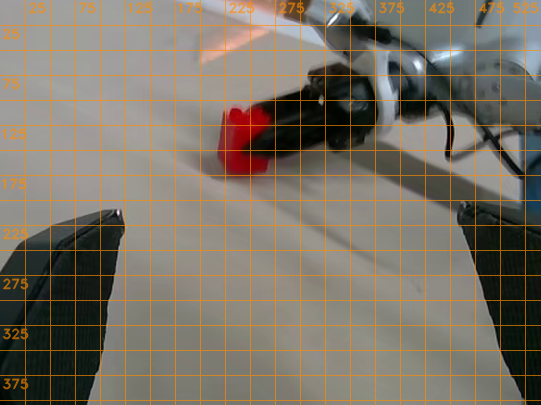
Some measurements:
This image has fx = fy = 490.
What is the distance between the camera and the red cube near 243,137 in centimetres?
34.6cm.
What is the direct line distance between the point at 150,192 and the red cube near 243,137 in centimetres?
Roughly 7.6cm in a straight line.
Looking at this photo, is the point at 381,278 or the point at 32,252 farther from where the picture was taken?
The point at 381,278 is farther.
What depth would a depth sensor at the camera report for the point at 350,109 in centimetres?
Roughly 35.1cm.
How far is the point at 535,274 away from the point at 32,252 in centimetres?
~7.9cm
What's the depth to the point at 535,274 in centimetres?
The camera is 7.9cm from the point at 535,274.
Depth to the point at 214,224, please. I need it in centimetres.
The point at 214,224 sits about 31.5cm away.
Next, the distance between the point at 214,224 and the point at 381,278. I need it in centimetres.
11.0cm
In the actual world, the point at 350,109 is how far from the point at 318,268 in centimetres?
approx 12.2cm
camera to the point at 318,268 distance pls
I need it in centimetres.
The camera is 29.9cm from the point at 318,268.
